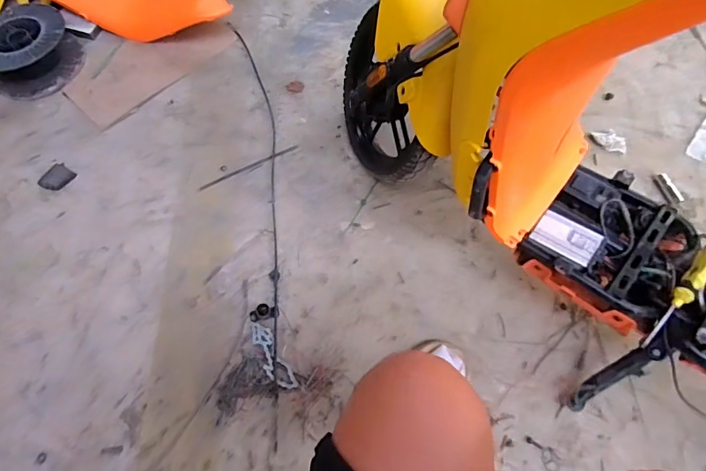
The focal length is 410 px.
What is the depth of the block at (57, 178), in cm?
104.4
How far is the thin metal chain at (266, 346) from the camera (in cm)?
85.2
